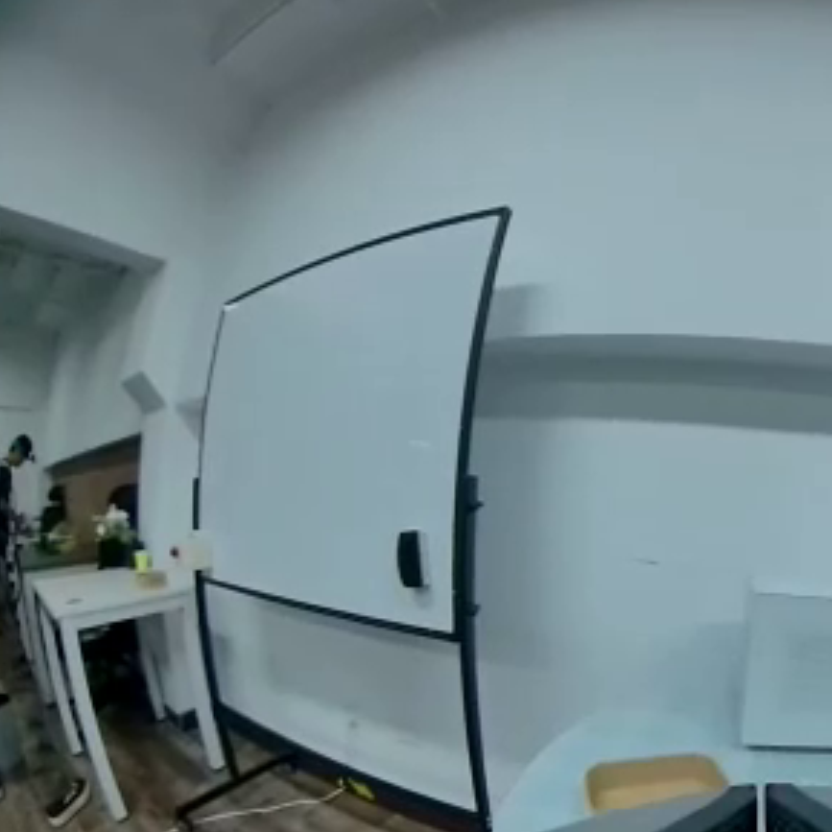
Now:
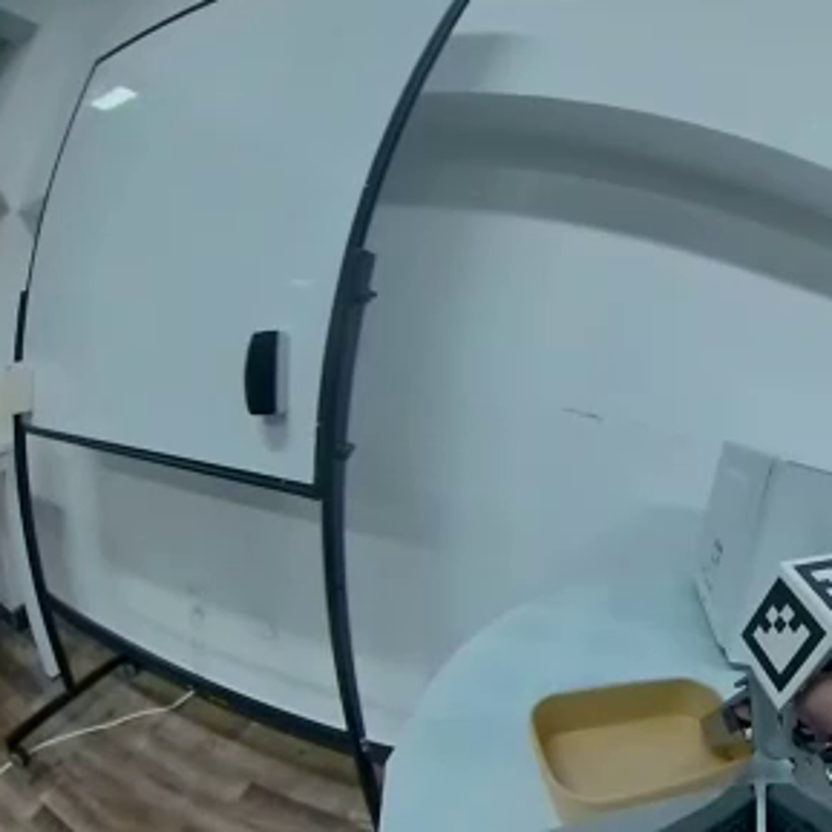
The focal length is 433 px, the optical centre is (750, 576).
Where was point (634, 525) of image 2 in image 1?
[694, 642]
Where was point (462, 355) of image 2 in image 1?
[551, 527]
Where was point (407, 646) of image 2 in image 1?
[526, 749]
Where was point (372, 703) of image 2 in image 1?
[498, 797]
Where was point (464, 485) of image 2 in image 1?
[563, 622]
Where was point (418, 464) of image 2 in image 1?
[528, 609]
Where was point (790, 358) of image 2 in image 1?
[795, 491]
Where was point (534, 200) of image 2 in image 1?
[583, 405]
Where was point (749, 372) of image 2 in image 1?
[765, 509]
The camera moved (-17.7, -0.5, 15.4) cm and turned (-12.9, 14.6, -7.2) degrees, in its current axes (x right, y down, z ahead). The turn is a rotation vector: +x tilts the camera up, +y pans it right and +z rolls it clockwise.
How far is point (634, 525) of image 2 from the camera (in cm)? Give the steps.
Same point in image 1: (694, 642)
Lens distortion: small
With the camera's turn undone = (694, 642) rotated by (12.9, -14.6, 7.2) degrees = (574, 530)
Parallax in x = 574 - 634 = -60 px
Pixels from centre = 574 - 750 = -176 px
Depth = (focal length * move right - pixels from centre * move ahead) / parallax = (433 * (-17.7) - (-176) * 15.4) / (-60) = (-7664.1 - (-2710.4)) / (-60) = -4953.7 / (-60) = 82.6 cm
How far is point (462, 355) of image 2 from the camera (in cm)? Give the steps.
Same point in image 1: (551, 527)
Lens distortion: too large to triangulate
Depth: about 66.8 cm
